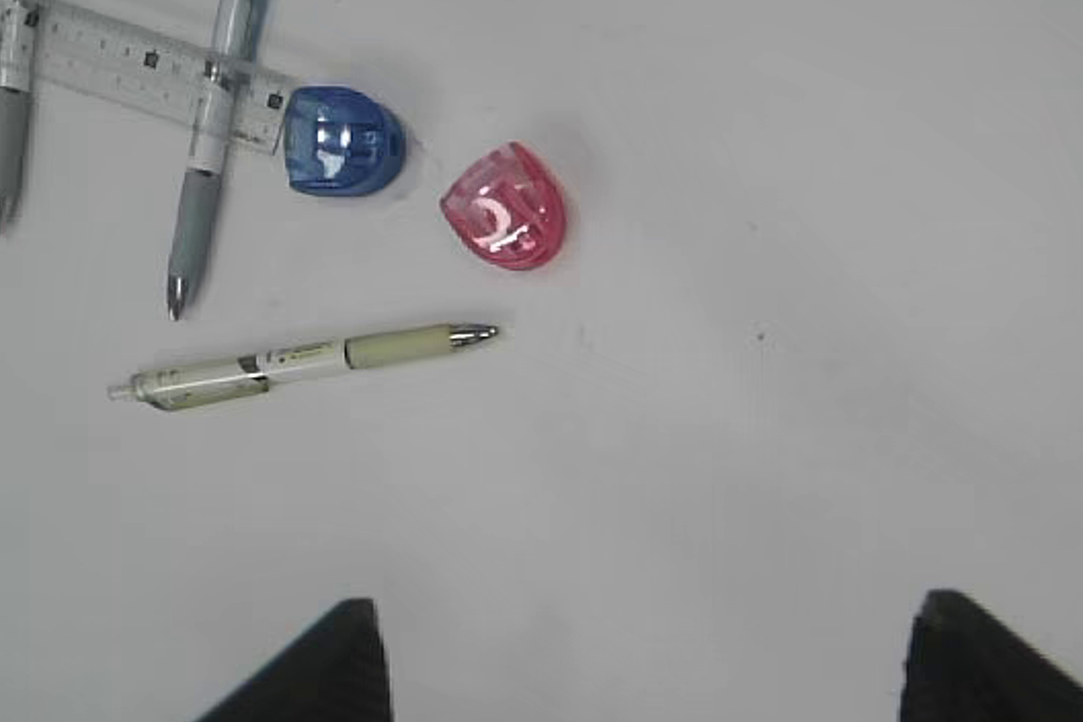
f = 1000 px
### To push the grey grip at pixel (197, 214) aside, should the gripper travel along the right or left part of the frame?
left

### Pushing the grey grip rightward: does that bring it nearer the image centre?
yes

